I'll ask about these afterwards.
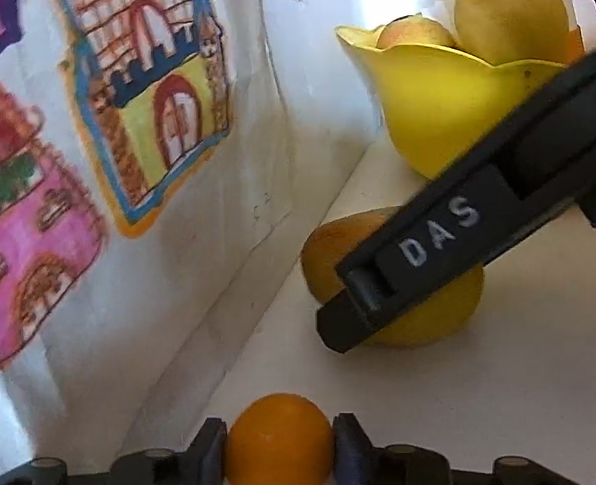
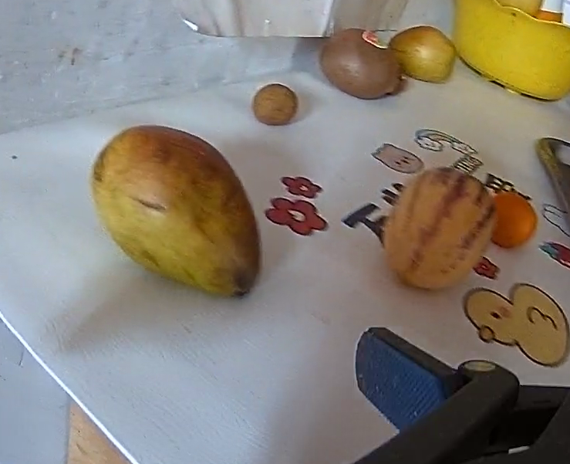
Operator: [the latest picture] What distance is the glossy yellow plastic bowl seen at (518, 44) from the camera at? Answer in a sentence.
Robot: The distance between the lens and the glossy yellow plastic bowl seen at (518, 44) is 22.2in.
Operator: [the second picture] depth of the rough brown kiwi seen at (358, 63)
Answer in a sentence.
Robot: Measured from the camera, the rough brown kiwi seen at (358, 63) is 17.1in away.
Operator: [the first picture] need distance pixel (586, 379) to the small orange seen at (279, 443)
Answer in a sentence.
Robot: The Euclidean distance from pixel (586, 379) to the small orange seen at (279, 443) measures 4.9in.
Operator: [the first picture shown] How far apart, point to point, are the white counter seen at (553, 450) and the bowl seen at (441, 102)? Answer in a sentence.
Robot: The Euclidean distance from the white counter seen at (553, 450) to the bowl seen at (441, 102) measures 7.0in.
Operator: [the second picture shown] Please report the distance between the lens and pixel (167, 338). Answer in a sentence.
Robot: Relative to the camera, pixel (167, 338) sits at a depth of 7.7in.
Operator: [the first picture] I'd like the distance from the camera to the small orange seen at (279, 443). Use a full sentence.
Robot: The distance from the camera to the small orange seen at (279, 443) comes out to 4.8in.
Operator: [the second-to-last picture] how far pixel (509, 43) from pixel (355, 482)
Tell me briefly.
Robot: A string stretched from pixel (509, 43) to pixel (355, 482) would measure 7.5in.
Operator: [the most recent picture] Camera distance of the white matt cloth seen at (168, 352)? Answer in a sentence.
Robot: From the lens, the white matt cloth seen at (168, 352) is about 7.5in away.
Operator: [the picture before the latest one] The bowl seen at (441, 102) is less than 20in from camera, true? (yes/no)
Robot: yes
